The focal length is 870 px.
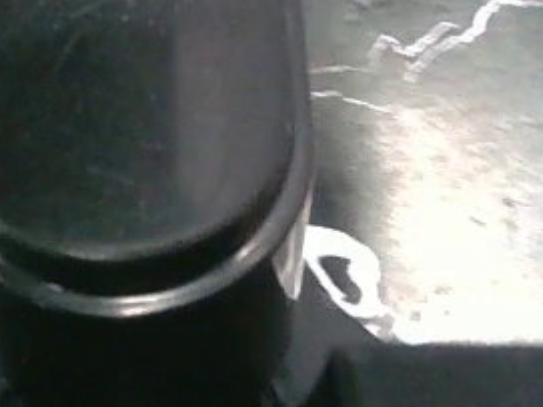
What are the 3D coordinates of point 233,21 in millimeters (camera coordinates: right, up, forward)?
(-3, 14, 67)

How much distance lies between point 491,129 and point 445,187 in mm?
14

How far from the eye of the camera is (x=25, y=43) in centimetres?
6.6

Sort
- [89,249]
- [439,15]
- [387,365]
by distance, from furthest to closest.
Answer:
[439,15]
[89,249]
[387,365]

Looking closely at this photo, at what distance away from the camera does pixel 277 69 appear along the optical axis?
6.6 centimetres

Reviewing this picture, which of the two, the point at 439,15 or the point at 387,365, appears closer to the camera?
the point at 387,365

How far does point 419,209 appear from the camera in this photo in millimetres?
163

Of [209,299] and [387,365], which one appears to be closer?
[387,365]

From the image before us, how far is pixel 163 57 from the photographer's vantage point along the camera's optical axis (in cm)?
6.6

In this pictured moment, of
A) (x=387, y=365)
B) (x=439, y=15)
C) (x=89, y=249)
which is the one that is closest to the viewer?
(x=387, y=365)

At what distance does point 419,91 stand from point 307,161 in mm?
103

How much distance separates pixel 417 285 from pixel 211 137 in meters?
0.11

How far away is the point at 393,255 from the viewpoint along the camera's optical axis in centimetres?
16.4

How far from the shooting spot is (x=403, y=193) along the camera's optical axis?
6.43 inches

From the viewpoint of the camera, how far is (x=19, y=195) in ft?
0.20

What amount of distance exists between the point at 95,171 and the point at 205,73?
0.037 ft

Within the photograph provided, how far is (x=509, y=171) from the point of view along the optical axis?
162 mm

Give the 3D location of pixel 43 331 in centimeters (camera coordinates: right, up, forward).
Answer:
(-1.7, -0.9, 6.3)

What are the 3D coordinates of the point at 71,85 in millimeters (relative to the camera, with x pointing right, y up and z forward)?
(-15, 9, 64)

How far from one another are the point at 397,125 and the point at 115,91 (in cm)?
10.6

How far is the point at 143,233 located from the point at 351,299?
108 mm

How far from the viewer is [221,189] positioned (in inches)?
2.40
